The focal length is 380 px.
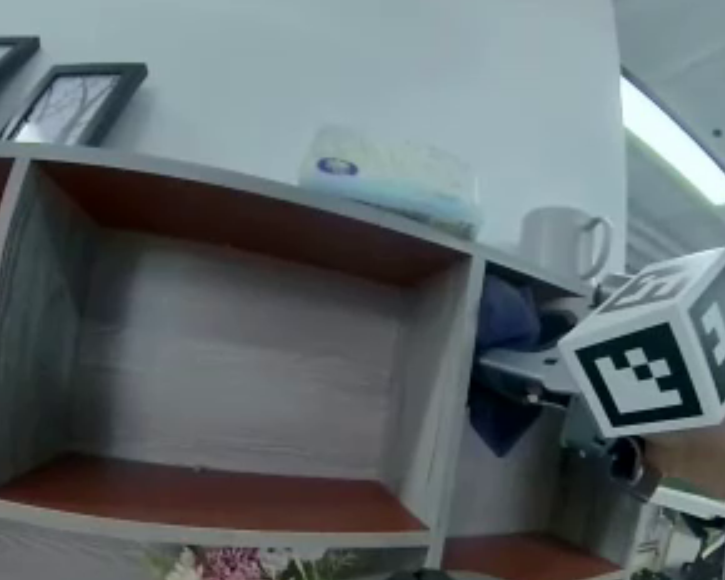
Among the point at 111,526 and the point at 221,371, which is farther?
the point at 221,371

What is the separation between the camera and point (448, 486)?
23.9 centimetres

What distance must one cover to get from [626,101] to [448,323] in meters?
1.727

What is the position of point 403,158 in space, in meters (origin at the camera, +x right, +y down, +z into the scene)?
(0.028, -0.097, 0.279)

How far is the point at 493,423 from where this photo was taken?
285 mm

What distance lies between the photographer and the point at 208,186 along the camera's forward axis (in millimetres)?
236

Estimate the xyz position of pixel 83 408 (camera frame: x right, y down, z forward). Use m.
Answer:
(-0.256, 0.094, 0.298)

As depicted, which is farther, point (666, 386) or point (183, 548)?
point (183, 548)

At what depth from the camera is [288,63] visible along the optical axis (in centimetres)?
40.9

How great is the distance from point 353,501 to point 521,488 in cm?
24.1

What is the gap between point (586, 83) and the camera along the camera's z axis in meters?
0.562

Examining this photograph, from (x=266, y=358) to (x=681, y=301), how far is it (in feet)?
1.052

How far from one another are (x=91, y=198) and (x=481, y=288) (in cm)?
30.0

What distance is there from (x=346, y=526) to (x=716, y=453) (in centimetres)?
24.5

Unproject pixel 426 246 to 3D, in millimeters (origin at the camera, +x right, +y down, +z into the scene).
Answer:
(45, -33, 275)

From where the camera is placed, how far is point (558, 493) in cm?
39.8

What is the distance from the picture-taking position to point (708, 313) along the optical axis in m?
0.128

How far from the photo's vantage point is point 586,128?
53.7 centimetres

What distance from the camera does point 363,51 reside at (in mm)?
440

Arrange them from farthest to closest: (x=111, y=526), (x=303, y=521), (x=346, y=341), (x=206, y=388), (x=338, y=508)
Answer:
(x=346, y=341) > (x=206, y=388) > (x=338, y=508) > (x=303, y=521) > (x=111, y=526)

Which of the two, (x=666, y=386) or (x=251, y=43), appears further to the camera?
(x=251, y=43)

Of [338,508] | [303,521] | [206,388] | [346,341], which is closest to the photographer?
[303,521]

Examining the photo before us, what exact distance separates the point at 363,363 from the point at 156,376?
19.5 cm
